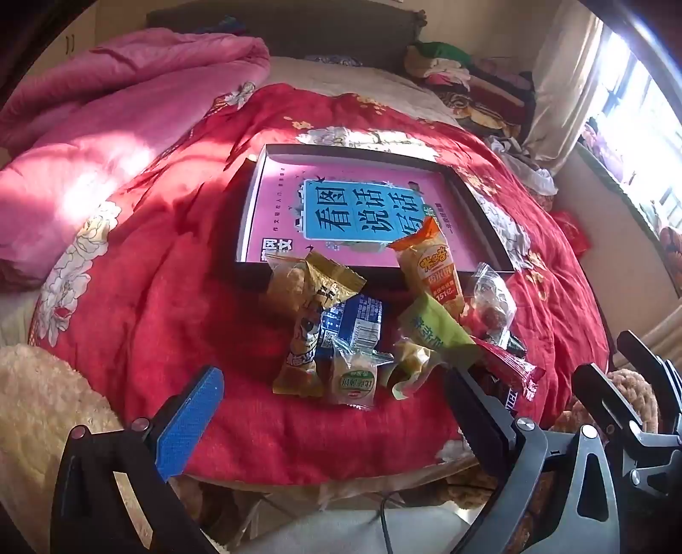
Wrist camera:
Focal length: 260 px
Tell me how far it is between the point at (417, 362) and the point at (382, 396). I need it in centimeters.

Roughly 4.1 centimeters

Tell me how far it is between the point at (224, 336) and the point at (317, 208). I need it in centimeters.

Roughly 18.5 centimeters

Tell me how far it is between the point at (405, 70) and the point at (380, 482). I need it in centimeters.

Roughly 221.0 centimeters

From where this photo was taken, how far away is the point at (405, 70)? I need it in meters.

Roughly 1.374 meters

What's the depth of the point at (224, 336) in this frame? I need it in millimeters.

Roughly 202 millimeters

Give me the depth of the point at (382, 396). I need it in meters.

Roughly 0.202 meters

